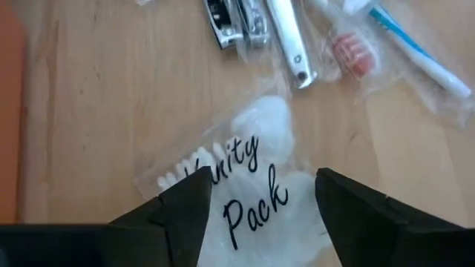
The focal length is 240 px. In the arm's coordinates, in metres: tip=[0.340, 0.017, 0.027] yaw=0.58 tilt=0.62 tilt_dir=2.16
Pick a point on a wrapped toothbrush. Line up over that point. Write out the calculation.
Wrapped toothbrush: pixel (409, 52)
Going straight down, the gripper lands at: (257, 180)
Error right in the picture ≈ 0.096 m
Error up in the picture ≈ 0.079 m
Picture right, in the arm's axes = (cos(yaw), sin(yaw)) = (cos(0.58), sin(0.58)) = (0.836, 0.548)
Picture up, in the arm's axes = (-sin(yaw), cos(yaw)) = (-0.548, 0.836)
Move = error right × picture right + error up × picture up = 0.096 × (0.836, 0.548) + 0.079 × (-0.548, 0.836) = (0.037, 0.119) m
Goal = tip + move = (0.340, 0.017) + (0.037, 0.119) = (0.377, 0.136) m
Distance to move = √(0.037² + 0.119²) = 0.125 m
Lined up already (within 0.02 m)? 0.125 ≥ 0.02, so no
